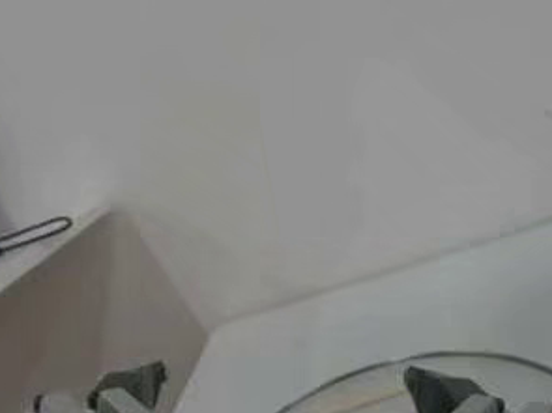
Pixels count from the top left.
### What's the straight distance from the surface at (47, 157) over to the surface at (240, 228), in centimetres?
Around 25.9 cm.

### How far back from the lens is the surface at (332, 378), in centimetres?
Around 56.0 cm.

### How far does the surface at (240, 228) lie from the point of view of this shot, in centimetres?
Around 75.5 cm.

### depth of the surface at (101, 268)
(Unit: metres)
Around 0.798 m.

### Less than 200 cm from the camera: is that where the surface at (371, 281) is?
Yes.

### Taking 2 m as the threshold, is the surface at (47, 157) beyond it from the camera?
No.

